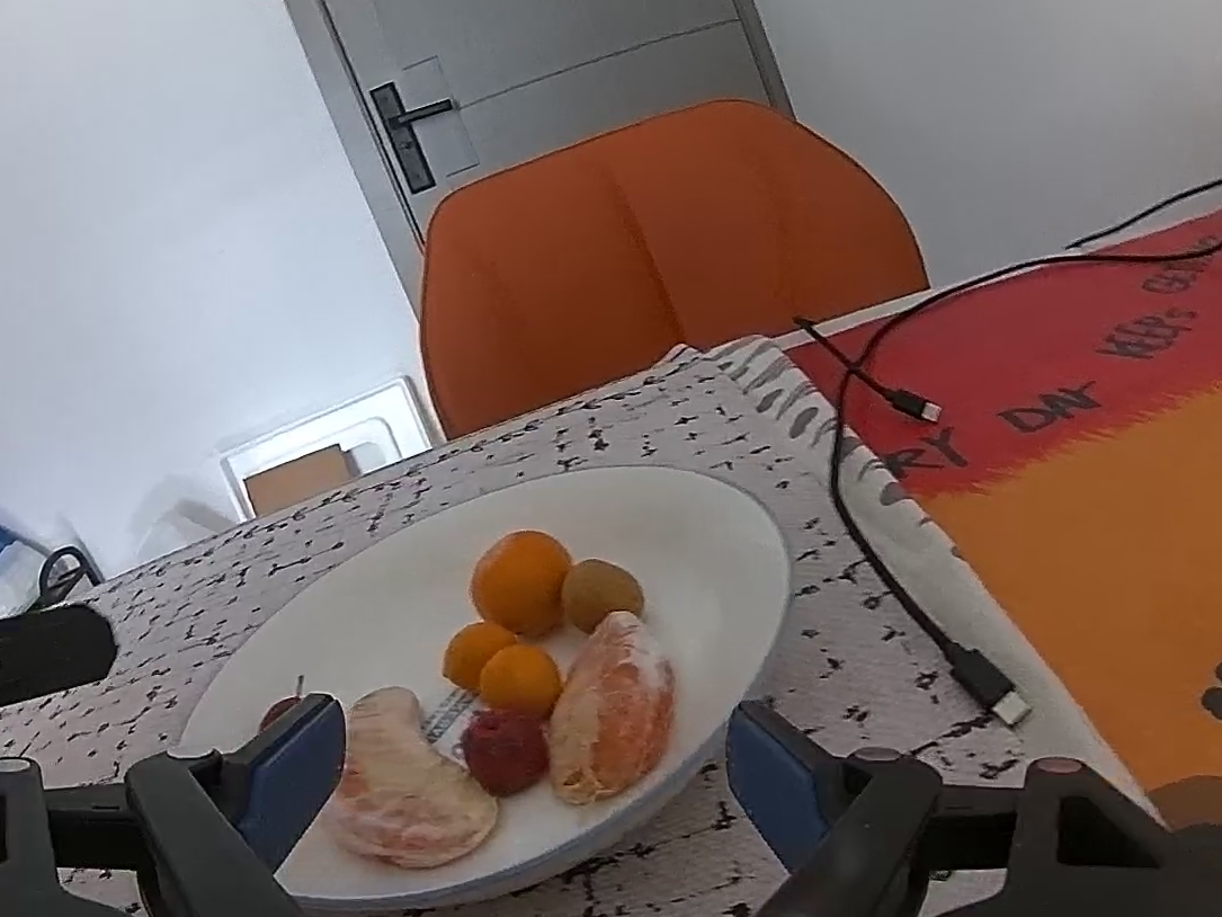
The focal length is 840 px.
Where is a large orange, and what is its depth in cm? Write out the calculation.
Pixel: (516, 587)
Opposite edges: (473, 575), (562, 589)
Span in pixels = sqrt((562 - 473)**2 + (589 - 575)**2) = 90 px
True span ~ 3.2 cm
Distance from the camera = focal length * true span / span in pixels = 840 * 3.2 / 90 = 29.9 cm
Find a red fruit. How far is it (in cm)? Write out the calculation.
Pixel: (504, 745)
Opposite edges: (506, 711), (506, 797)
Span in pixels = 797 - 711 = 86 px
True span ~ 2.5 cm
Distance from the camera = focal length * true span / span in pixels = 840 * 2.5 / 86 = 24.4 cm
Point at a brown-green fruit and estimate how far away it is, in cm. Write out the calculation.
Pixel: (597, 587)
Opposite edges: (562, 604), (637, 581)
Span in pixels = sqrt((637 - 562)**2 + (604 - 581)**2) = 78 px
True span ~ 2.6 cm
Distance from the camera = focal length * true span / span in pixels = 840 * 2.6 / 78 = 28.0 cm
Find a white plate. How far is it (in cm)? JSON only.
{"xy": [704, 552], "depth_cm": 27.0}
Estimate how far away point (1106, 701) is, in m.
0.183
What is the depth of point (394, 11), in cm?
145.3
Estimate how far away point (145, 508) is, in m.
1.863
